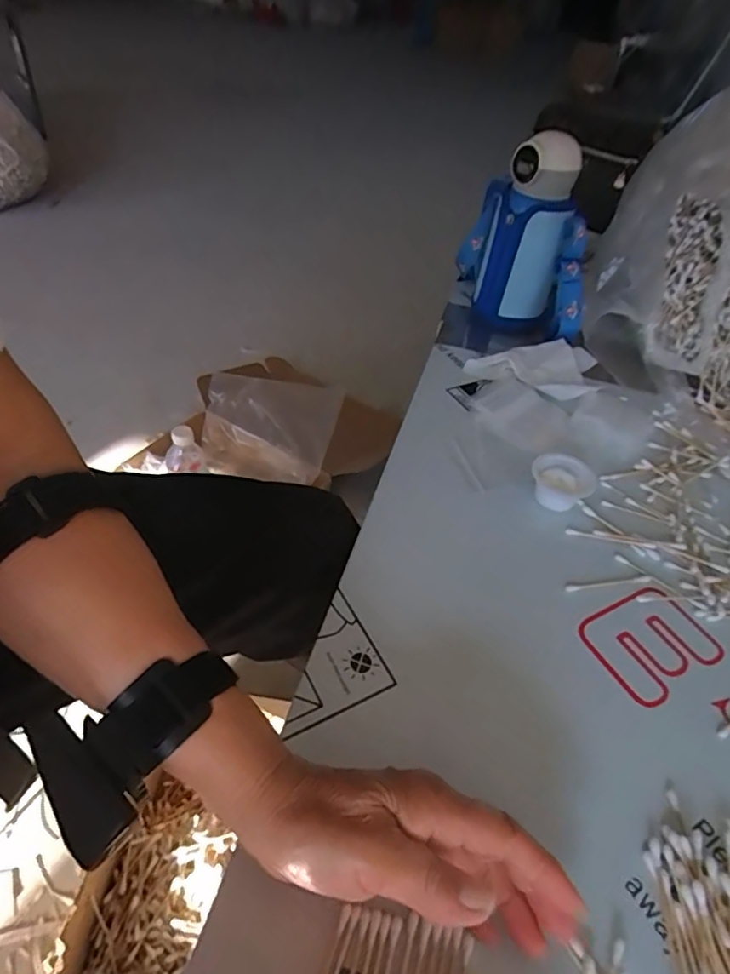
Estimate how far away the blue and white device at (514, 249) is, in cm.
67.8
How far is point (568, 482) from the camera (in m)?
0.47
